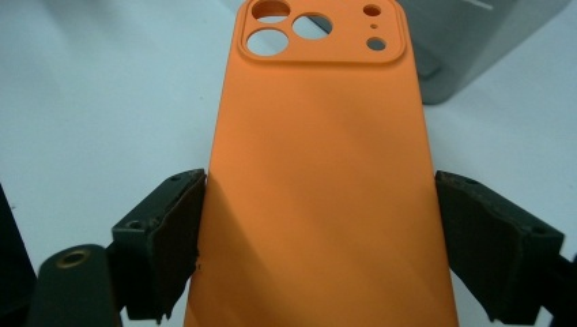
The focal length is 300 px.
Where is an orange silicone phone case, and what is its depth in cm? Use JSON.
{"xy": [323, 255], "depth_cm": 7.2}
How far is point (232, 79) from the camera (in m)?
0.097
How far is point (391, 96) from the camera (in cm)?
9.1
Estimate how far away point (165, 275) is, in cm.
6.2
